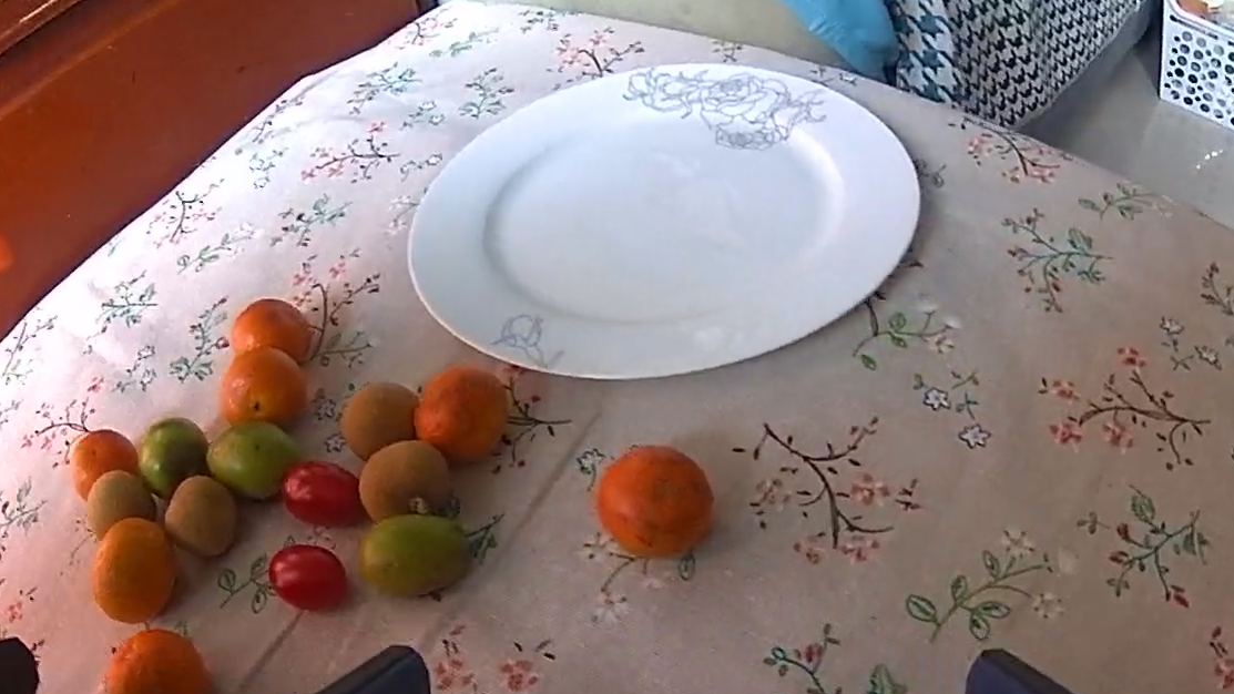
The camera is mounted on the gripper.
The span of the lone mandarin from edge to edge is 34 mm.
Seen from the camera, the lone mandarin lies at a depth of 219 mm.
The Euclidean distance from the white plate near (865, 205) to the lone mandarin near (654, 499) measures 157 mm.
